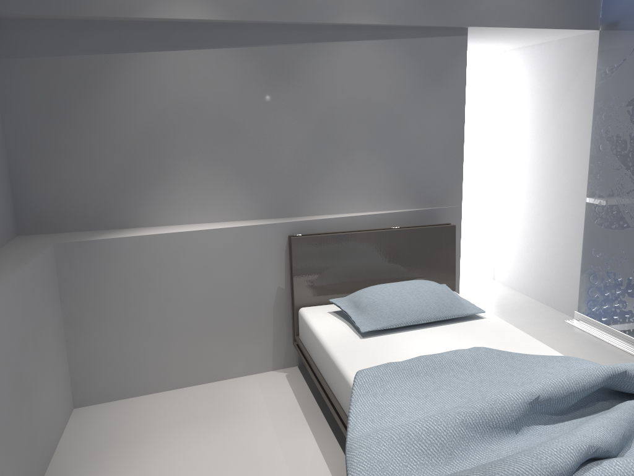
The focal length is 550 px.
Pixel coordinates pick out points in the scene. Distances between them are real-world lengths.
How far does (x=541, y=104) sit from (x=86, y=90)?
323 cm

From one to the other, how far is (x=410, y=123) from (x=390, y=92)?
0.22m

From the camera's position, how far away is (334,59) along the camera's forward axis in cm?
319

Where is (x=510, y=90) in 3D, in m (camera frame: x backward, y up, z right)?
(-4.57, 1.23, 1.61)

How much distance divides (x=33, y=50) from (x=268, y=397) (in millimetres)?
2175

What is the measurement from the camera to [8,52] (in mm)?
2760

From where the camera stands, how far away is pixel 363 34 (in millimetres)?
3201

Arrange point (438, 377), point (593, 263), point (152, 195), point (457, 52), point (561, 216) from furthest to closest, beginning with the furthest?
point (561, 216) > point (593, 263) > point (457, 52) > point (152, 195) > point (438, 377)

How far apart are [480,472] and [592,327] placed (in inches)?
112

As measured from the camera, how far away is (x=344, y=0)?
3.08 meters

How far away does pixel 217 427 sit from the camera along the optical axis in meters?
2.71

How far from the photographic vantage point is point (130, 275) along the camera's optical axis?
2.89 m

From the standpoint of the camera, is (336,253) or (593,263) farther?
(593,263)

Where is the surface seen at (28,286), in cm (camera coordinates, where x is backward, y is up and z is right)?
(-232, -20, -122)

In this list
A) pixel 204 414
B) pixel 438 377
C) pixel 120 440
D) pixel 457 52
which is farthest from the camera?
pixel 457 52

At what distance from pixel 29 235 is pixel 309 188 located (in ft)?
5.15

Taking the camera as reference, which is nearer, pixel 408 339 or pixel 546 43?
pixel 408 339

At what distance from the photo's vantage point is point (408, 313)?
2.77 meters

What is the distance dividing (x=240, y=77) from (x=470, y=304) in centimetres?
178

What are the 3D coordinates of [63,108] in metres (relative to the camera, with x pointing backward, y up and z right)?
(-2.87, 0.68, -1.33)

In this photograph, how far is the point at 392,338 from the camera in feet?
8.76

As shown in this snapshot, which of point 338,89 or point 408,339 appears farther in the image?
point 338,89

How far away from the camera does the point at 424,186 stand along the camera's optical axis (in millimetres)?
3491
